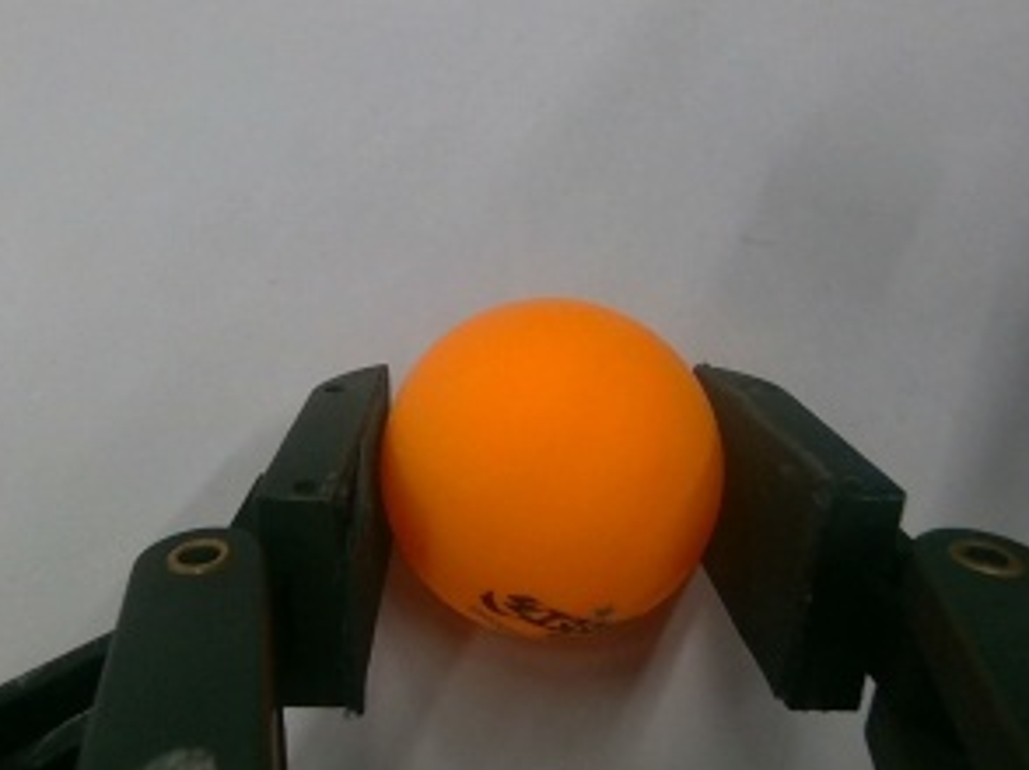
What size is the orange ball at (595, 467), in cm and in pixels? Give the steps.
Physical span: about 3.4 cm
Edges: (383, 467), (722, 467)
Span in the image = 722 - 383 = 339 px
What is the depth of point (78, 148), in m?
0.144
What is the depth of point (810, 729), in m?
0.097
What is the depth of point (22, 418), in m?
0.115
